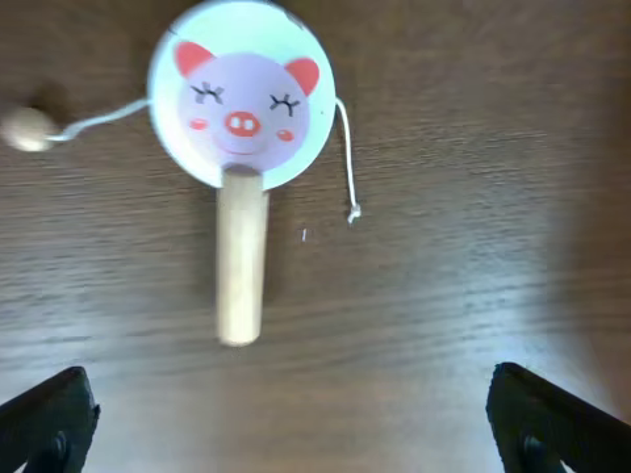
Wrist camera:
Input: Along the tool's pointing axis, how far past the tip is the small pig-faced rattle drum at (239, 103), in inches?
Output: 2.2 in
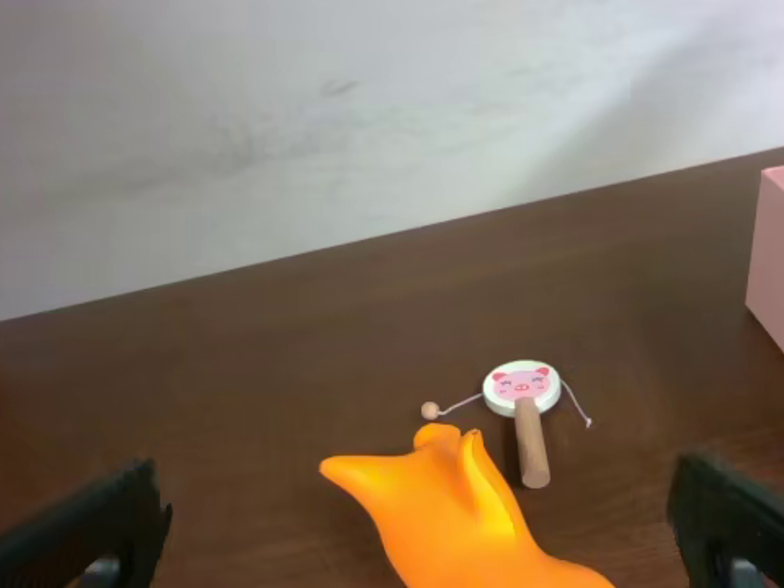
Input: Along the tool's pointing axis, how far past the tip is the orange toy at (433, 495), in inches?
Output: 3.7 in
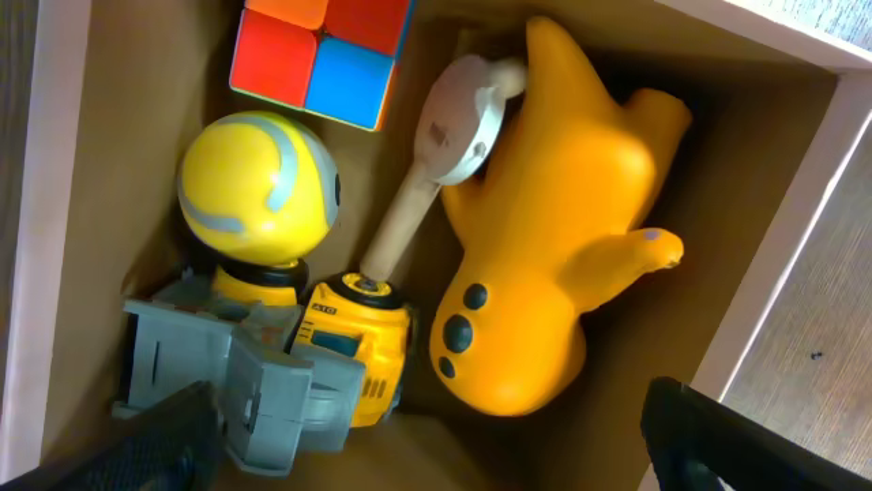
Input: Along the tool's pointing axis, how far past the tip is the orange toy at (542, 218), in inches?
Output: 2.7 in
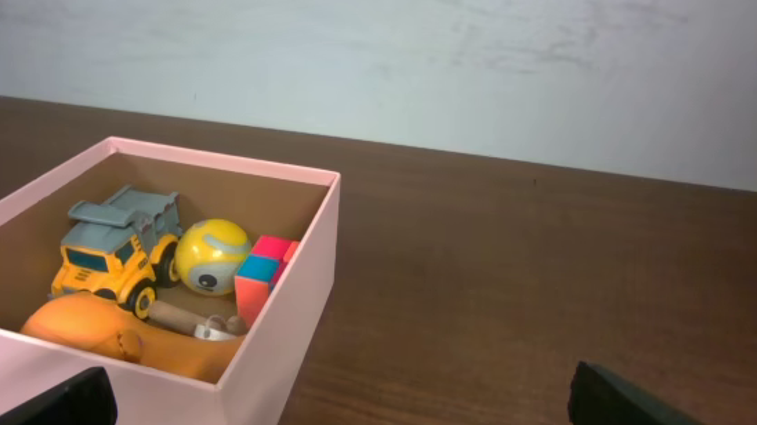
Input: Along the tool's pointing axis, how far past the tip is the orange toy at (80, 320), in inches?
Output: 4.7 in
